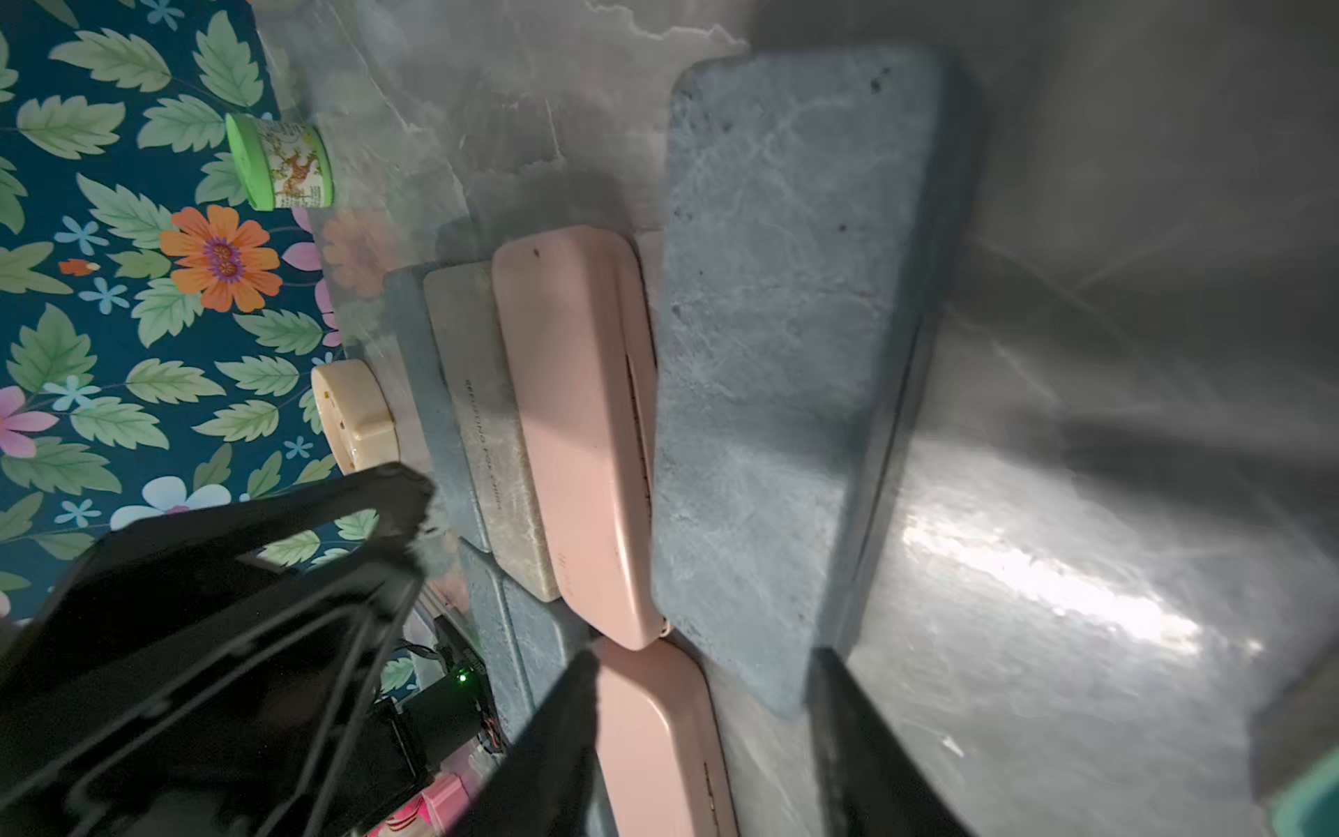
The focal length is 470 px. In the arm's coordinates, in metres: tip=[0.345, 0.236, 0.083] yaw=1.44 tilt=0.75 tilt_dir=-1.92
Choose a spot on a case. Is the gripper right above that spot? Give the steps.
Case: at (782, 364)
Going straight down, the gripper lands at: (790, 578)
Offset right in the image ≈ -0.006 m
Offset up in the image ≈ 0.054 m
Image right, in the arm's axes = (cos(yaw), sin(yaw)) = (cos(1.44), sin(1.44)) = (0.130, 0.991)
Image up, in the arm's axes = (-sin(yaw), cos(yaw)) = (-0.991, 0.130)
Move = offset right × image right + offset up × image up = -0.006 × (0.130, 0.991) + 0.054 × (-0.991, 0.130) = (-0.054, 0.001) m
Goal = tip + move = (0.345, 0.236) + (-0.054, 0.001) = (0.291, 0.237) m
Length of the move = √((-0.054)² + 0.001²) = 0.054 m
Lined up (within 0.02 m)? 0.054 ≥ 0.02, so no
